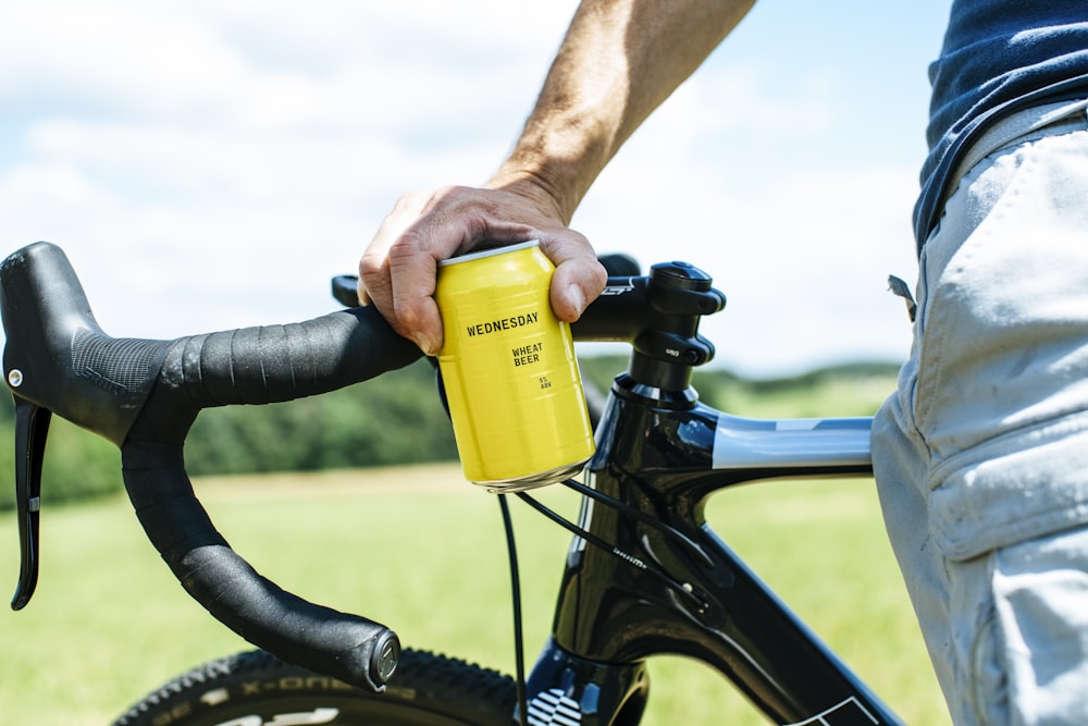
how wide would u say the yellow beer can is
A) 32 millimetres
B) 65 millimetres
B)
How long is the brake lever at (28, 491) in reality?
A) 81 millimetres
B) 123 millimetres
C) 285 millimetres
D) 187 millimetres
B)
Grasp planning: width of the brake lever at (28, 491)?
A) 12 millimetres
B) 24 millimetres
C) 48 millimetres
A)
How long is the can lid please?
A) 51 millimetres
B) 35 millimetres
A)
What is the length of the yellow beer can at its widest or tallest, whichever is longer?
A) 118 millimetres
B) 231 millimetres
A)
